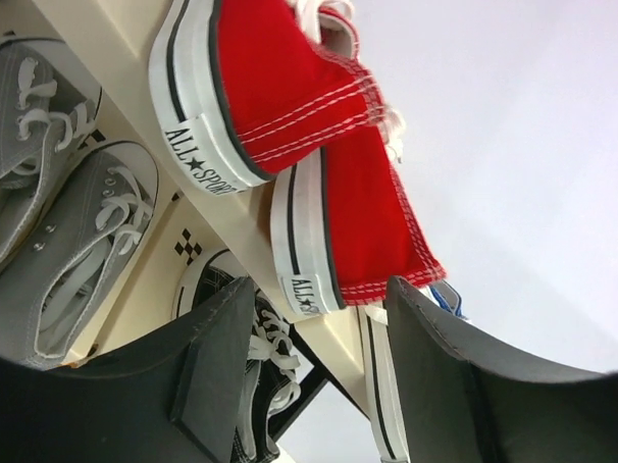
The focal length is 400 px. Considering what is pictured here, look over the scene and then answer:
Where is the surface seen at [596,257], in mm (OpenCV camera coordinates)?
(372, 34, 504)

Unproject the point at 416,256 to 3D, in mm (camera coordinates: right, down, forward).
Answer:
(45, 10, 165)

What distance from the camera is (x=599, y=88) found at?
0.39m

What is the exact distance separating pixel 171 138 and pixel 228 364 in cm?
8.0

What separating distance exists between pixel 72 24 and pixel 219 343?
0.13 m

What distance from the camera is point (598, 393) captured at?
0.04 meters

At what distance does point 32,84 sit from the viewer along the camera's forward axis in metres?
0.29

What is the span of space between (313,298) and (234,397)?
68mm

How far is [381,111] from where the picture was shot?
0.442 ft

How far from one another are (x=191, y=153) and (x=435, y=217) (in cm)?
40.9

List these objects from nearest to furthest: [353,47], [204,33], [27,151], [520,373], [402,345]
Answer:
[520,373] < [402,345] < [204,33] < [353,47] < [27,151]

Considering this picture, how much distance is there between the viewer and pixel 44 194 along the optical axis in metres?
0.26

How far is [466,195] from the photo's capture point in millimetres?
474

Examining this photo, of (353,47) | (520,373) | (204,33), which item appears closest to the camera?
(520,373)

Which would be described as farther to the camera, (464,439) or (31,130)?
(31,130)

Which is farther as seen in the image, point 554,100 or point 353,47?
point 554,100

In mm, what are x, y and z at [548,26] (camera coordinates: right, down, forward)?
(220, -189, 360)

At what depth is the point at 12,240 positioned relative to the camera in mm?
220

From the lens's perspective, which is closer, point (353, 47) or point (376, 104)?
point (376, 104)

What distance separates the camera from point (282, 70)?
0.445 ft

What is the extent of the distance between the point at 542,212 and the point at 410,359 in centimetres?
45.2

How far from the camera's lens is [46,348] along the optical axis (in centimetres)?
22.7

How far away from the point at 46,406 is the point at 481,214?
1.662 feet
